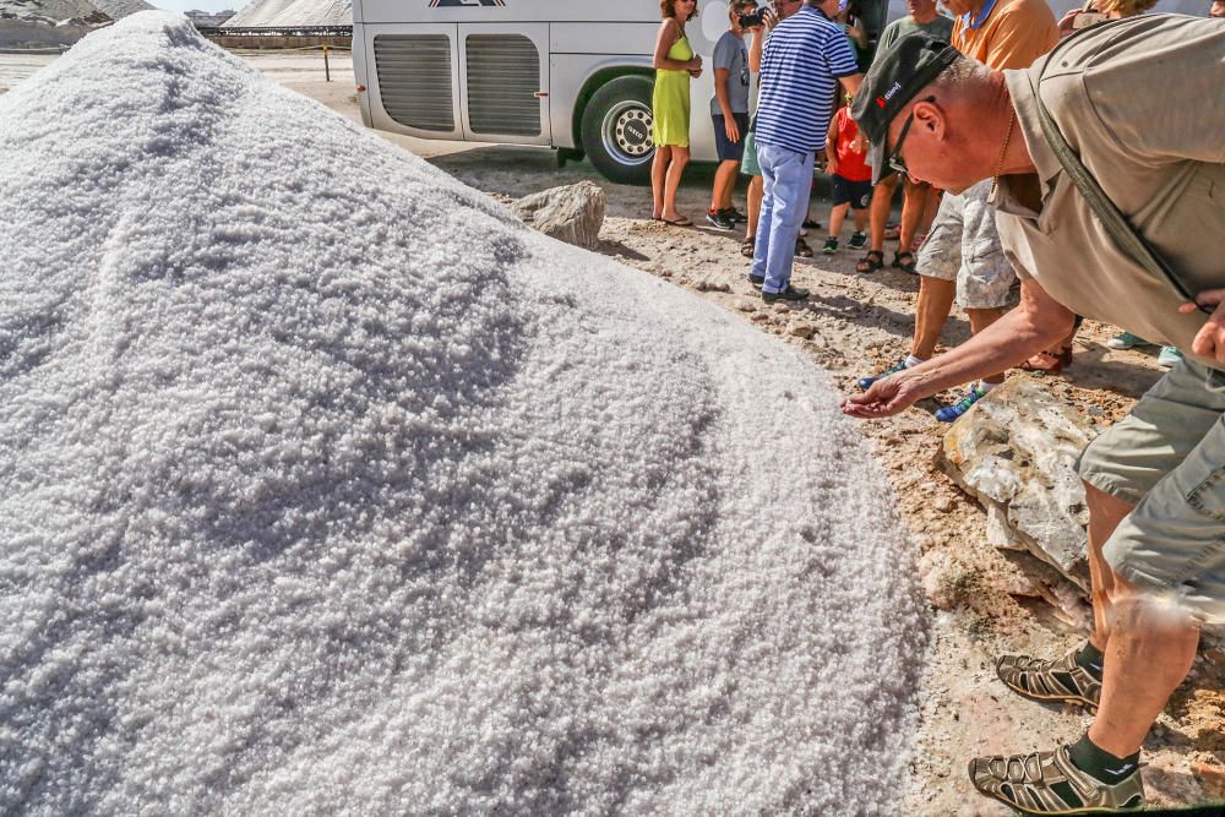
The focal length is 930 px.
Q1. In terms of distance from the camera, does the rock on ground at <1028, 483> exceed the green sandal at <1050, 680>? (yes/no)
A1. Yes.

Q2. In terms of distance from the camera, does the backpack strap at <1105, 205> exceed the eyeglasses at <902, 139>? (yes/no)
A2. No.

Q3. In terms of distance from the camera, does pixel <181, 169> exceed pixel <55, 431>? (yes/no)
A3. Yes.

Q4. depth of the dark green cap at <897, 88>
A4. 152 centimeters.

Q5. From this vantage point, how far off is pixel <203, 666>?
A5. 133 centimeters.

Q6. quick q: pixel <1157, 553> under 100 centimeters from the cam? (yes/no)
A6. No.

